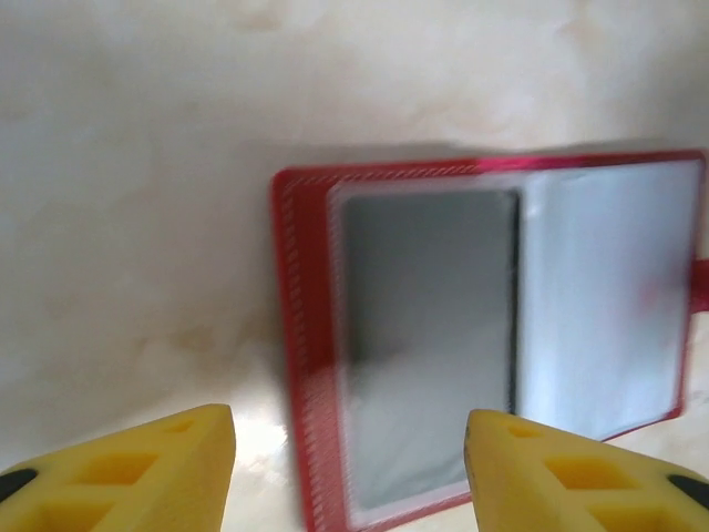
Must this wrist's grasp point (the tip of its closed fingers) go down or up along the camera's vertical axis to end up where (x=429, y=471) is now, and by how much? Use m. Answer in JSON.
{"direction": "down", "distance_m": 0.025}

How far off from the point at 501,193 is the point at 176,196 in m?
0.086

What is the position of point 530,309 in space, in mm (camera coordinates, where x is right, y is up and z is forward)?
(55, -12, 132)

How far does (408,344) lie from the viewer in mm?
118

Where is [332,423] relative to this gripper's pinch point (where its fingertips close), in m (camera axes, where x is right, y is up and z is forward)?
(-0.005, -0.006, 0.021)

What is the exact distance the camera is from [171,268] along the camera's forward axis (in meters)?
0.100

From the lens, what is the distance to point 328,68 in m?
0.107

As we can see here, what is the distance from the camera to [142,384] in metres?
0.101

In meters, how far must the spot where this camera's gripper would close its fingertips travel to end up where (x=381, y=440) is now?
0.032

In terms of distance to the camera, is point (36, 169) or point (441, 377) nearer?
point (36, 169)

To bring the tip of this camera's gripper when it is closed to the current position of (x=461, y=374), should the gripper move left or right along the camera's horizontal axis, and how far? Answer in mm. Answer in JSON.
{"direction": "right", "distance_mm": 32}

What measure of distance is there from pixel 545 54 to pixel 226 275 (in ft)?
0.374

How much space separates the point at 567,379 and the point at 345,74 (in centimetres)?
11.6

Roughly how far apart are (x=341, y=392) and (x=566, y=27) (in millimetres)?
128

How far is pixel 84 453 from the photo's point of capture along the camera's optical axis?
0.225ft

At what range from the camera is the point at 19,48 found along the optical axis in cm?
8.4

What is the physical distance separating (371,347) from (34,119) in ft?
0.296

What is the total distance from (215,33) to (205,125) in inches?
0.80

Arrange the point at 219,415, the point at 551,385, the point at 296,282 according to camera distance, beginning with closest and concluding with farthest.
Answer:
the point at 219,415 < the point at 296,282 < the point at 551,385

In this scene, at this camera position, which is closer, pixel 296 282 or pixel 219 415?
pixel 219 415

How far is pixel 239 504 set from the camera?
0.115 meters

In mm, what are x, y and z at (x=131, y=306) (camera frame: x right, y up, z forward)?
(-49, -8, 98)

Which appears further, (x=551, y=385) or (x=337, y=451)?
(x=551, y=385)

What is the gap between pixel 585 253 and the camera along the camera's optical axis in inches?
5.45

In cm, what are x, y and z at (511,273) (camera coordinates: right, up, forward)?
(4.8, -0.1, 12.7)

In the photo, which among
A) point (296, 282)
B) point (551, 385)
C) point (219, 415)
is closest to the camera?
point (219, 415)

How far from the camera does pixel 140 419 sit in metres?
0.102
